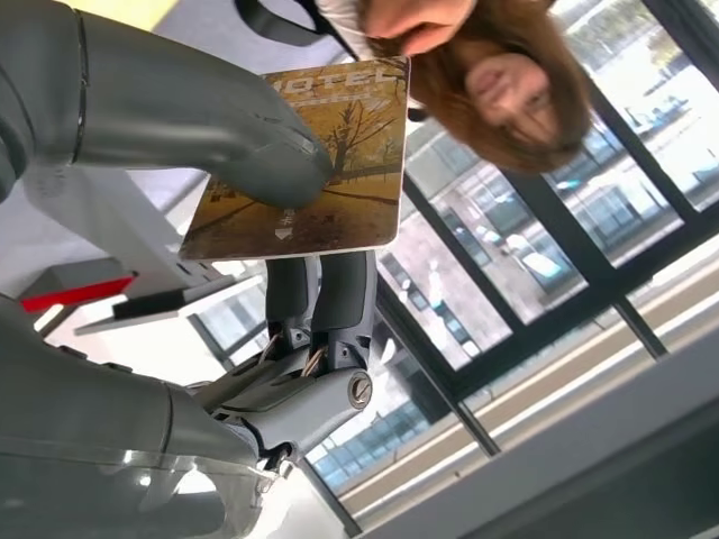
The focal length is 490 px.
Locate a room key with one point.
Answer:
(303, 158)

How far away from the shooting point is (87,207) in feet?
4.207

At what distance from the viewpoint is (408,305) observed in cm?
404.9

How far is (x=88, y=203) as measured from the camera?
1.281m

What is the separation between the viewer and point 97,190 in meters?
1.277
